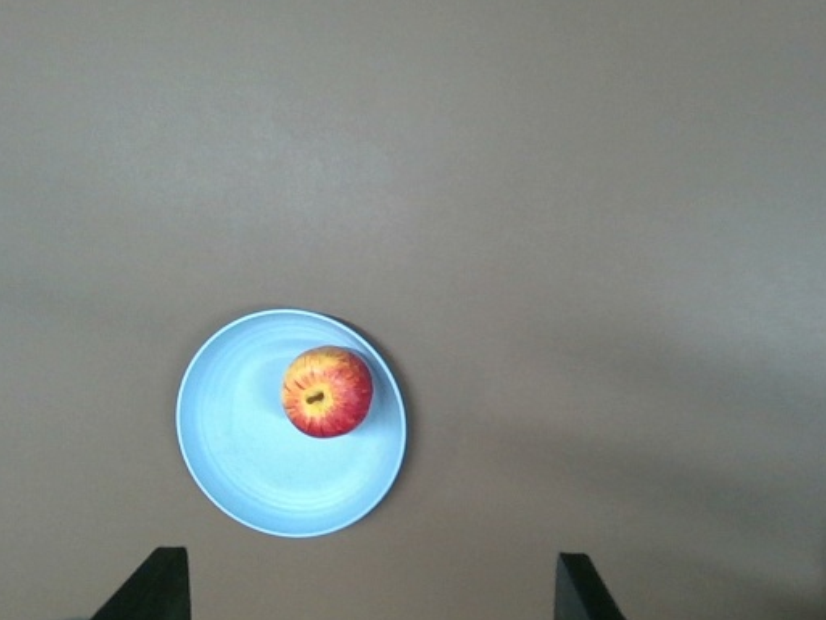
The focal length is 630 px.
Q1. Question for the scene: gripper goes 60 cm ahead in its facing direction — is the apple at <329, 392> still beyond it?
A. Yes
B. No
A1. B

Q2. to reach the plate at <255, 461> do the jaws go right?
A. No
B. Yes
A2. A

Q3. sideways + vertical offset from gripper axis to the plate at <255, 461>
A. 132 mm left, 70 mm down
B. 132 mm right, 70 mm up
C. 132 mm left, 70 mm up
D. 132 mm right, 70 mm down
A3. A

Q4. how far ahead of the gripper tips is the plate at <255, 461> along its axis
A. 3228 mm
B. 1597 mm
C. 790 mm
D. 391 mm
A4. D

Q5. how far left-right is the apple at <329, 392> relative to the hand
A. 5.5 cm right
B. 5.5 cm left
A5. B

